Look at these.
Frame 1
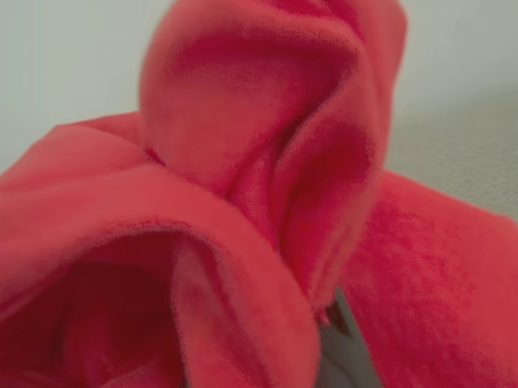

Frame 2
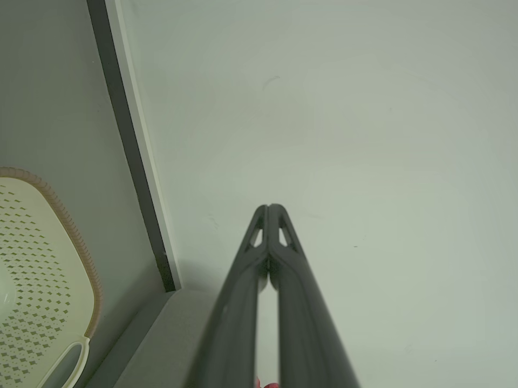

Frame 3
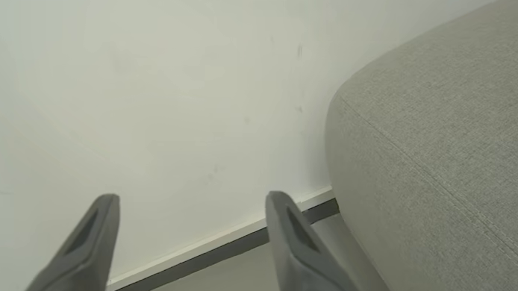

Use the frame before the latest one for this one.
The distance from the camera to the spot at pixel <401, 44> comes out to 31 cm.
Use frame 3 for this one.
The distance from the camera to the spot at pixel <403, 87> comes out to 42 cm.
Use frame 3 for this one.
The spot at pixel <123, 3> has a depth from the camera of 50 cm.
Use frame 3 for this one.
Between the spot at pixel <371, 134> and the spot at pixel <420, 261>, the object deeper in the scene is the spot at pixel <371, 134>.
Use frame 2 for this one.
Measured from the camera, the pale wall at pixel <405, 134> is 34 cm away.
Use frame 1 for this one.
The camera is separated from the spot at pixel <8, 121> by 37 cm.
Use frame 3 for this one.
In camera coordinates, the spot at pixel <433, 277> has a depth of 31 cm.
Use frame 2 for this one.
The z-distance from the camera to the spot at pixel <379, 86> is 33 cm.
